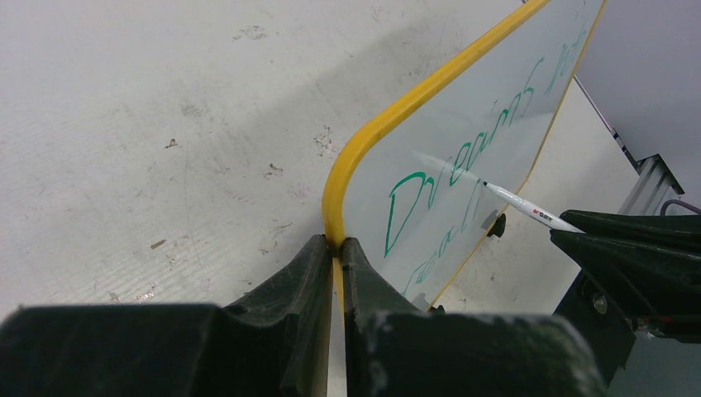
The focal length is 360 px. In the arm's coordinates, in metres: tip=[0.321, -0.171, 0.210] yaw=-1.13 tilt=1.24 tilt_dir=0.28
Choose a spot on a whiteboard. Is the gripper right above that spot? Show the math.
Whiteboard: at (407, 202)
Spot straight below the gripper: (249, 284)
Offset right in the image ≈ 0.041 m
Offset up in the image ≈ 0.027 m
Image right, in the arm's axes = (cos(yaw), sin(yaw)) = (cos(-1.13), sin(-1.13)) = (0.427, -0.904)
Image up, in the arm's axes = (-sin(yaw), cos(yaw)) = (0.904, 0.427)
Move = offset right × image right + offset up × image up = 0.041 × (0.427, -0.904) + 0.027 × (0.904, 0.427) = (0.042, -0.026) m
New position = tip + move = (0.321, -0.171) + (0.042, -0.026) = (0.363, -0.197) m
Length of the move = √(0.042² + (-0.026)²) = 0.049 m
Lined up (within 0.02 m)? 0.049 ≥ 0.02, so no
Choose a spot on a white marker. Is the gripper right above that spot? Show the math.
White marker: at (522, 204)
Spot straight below the gripper: (249, 284)
Offset right in the image ≈ 0.172 m
Offset up in the image ≈ 0.055 m
Image right, in the arm's axes = (cos(yaw), sin(yaw)) = (cos(-1.13), sin(-1.13)) = (0.427, -0.904)
Image up, in the arm's axes = (-sin(yaw), cos(yaw)) = (0.904, 0.427)
Move = offset right × image right + offset up × image up = 0.172 × (0.427, -0.904) + 0.055 × (0.904, 0.427) = (0.123, -0.132) m
New position = tip + move = (0.321, -0.171) + (0.123, -0.132) = (0.444, -0.303) m
Length of the move = √(0.123² + (-0.132)²) = 0.180 m
Lined up (within 0.02 m)? 0.180 ≥ 0.02, so no
